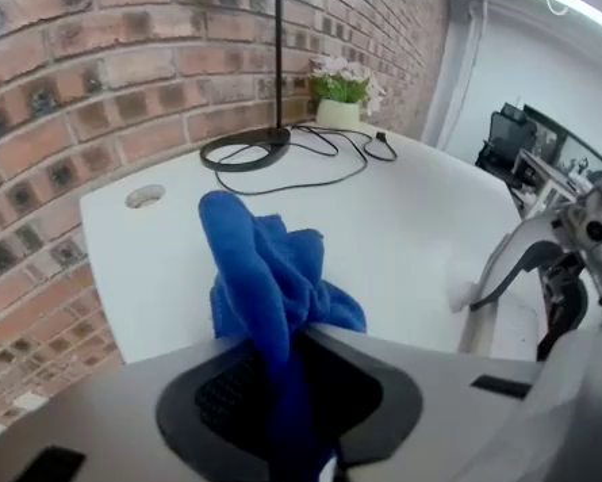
In this image, the depth of point (x=411, y=110) is roughly 153.8 centimeters.
In the real scene, point (x=141, y=76) and point (x=338, y=355) are separated by 39.4 centimeters, point to point.
Of point (x=309, y=121) and point (x=141, y=76), the more remote from the camera is point (x=309, y=121).
